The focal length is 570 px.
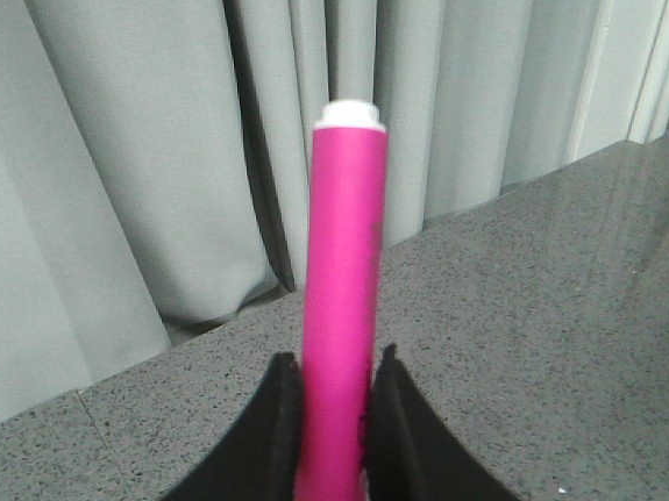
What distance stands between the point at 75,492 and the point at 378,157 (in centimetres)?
28.6

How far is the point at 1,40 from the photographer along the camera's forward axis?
0.832 feet

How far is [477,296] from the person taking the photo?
447 millimetres

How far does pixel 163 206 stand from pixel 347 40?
179 millimetres

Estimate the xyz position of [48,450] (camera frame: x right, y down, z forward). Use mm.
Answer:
(-160, 112, 329)

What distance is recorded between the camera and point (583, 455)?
1.078 ft

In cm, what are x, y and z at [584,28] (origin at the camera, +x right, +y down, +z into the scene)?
(24.9, -22.1, 56.9)

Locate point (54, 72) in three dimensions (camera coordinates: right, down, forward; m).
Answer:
(-0.139, -0.089, 0.287)

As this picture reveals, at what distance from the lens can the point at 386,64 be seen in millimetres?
463

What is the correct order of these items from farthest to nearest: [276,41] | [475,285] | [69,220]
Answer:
[475,285] → [276,41] → [69,220]

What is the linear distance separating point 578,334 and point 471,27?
0.273 meters

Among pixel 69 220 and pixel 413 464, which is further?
pixel 69 220

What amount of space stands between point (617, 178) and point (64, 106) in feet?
1.787

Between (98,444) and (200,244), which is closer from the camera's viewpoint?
(98,444)

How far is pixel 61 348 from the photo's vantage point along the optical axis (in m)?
0.343

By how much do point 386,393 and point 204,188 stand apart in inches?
12.98

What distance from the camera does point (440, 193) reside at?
578 mm

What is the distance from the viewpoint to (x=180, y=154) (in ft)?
1.245

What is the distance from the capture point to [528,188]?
23.50 inches

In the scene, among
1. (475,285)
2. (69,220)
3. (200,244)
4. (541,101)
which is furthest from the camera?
(541,101)

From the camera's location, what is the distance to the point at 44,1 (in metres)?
0.294

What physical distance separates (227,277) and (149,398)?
122 millimetres
